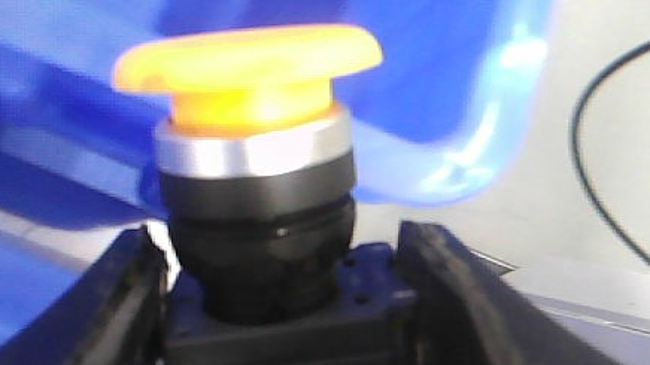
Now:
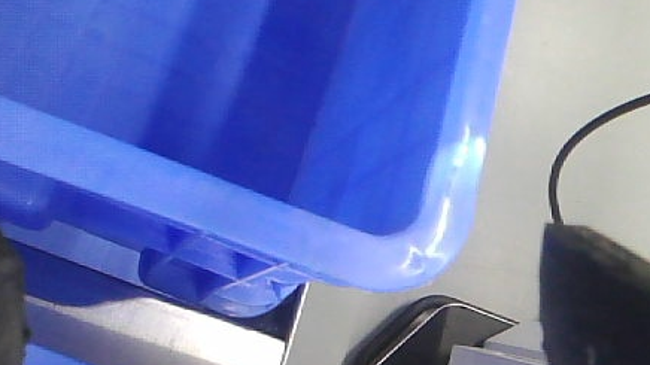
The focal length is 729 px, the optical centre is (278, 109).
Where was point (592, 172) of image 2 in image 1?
[602, 120]
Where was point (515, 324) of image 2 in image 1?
[515, 268]
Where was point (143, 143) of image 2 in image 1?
hidden
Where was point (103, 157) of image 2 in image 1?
[101, 36]
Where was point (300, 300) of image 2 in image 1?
hidden
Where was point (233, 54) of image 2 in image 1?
out of view
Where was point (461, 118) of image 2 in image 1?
[514, 16]
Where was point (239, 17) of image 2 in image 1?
out of view
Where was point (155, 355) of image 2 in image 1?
hidden
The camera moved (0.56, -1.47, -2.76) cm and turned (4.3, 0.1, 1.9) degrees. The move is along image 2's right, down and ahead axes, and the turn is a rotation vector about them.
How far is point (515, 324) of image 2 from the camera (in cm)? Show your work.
In image 1: (515, 268)
Lens distortion: small
Corrected for the turn = (515, 268) rotated by (-4.3, -0.1, -1.9) degrees = (524, 318)
Parallax in x = 524 - 515 = 9 px, too small to triangulate
Estimated depth ≈ 114.5 cm
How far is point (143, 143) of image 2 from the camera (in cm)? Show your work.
In image 1: hidden, so can't triangulate
Estimated depth ≈ 35.5 cm
